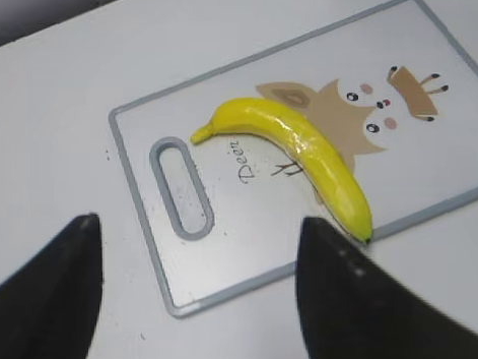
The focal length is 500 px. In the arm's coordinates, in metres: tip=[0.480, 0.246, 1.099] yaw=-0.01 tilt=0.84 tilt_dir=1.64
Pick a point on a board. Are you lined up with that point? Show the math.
Board: pixel (462, 110)
Spot straight below the gripper: (231, 347)
Error right in the image ~ 0.224 m
Error up in the image ~ 0.204 m
Image right, in the arm's axes = (cos(yaw), sin(yaw)) = (cos(-0.01), sin(-0.01)) = (1.000, -0.010)
Image up, in the arm's axes = (-sin(yaw), cos(yaw)) = (0.010, 1.000)
Move = error right * image right + error up * image up = 0.224 * (1.000, -0.010) + 0.204 * (0.010, 1.000) = (0.226, 0.202) m
New position = tip + move = (0.480, 0.246) + (0.226, 0.202) = (0.706, 0.448) m
Distance to move = sqrt(0.226**2 + 0.202**2) = 0.303 m
Lined up (within 0.02 m)? 0.303 >= 0.02, so no
